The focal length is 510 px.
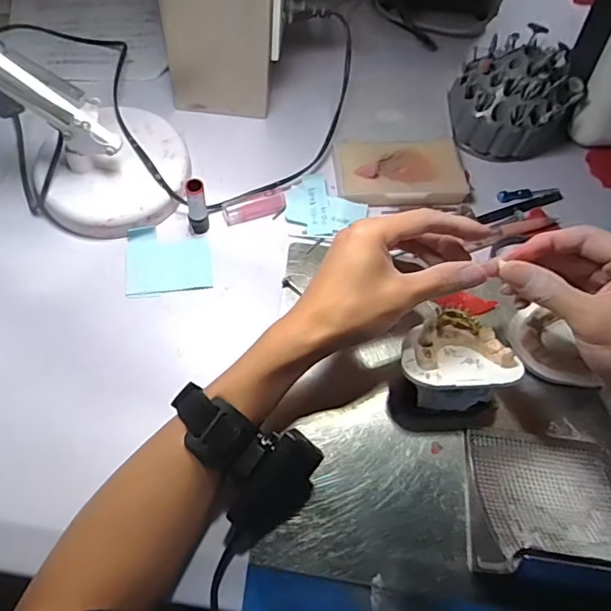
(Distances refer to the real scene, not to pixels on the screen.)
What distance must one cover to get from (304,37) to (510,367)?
0.448 m

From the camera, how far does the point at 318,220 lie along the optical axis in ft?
1.552

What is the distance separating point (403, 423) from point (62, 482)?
0.260 meters

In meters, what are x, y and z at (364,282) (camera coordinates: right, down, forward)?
(0.036, -0.015, 0.329)

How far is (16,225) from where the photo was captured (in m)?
0.442

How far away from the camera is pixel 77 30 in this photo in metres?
0.554

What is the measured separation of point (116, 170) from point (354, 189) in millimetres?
221

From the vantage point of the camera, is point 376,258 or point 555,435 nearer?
point 376,258

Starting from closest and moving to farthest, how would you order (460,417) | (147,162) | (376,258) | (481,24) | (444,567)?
(376,258)
(444,567)
(460,417)
(147,162)
(481,24)

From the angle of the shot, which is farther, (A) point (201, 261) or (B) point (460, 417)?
(A) point (201, 261)

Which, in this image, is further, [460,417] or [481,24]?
[481,24]

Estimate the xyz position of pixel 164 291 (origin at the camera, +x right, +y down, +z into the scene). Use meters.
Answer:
(-0.125, -0.012, 0.435)

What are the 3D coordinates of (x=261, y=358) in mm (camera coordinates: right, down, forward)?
(-30, 34, 327)

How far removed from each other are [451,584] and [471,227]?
240 mm

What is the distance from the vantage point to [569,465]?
39.7 cm

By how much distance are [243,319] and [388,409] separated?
0.447ft

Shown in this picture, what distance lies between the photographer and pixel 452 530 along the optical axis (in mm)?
375

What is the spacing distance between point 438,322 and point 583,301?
92 mm

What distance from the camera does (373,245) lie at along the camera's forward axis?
332 mm

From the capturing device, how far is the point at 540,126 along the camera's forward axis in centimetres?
48.6

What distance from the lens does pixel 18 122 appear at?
49.4 centimetres

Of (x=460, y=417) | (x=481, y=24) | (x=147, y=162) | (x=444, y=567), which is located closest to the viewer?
(x=444, y=567)

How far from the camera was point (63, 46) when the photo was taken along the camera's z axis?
0.560 meters
